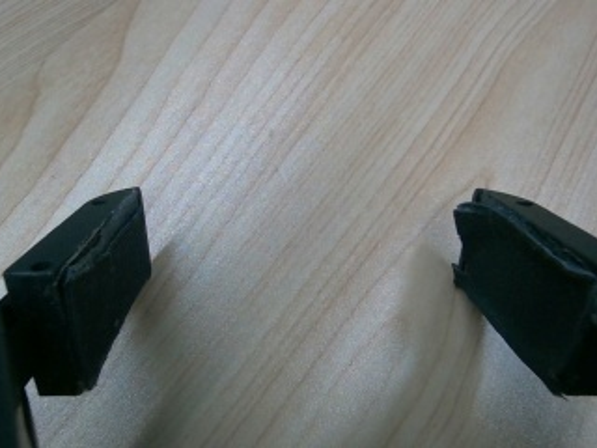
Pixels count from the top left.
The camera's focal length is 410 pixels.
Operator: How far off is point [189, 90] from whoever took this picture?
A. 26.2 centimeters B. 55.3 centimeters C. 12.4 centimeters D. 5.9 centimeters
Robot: C
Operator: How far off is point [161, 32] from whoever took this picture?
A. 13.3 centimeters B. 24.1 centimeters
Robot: A
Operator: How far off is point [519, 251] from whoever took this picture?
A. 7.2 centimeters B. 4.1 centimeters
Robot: A
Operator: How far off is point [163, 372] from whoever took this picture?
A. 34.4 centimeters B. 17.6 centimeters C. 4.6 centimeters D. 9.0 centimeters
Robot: D
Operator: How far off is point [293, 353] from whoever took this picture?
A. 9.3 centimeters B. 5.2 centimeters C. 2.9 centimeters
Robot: A
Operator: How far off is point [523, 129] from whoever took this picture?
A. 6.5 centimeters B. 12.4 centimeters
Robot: B
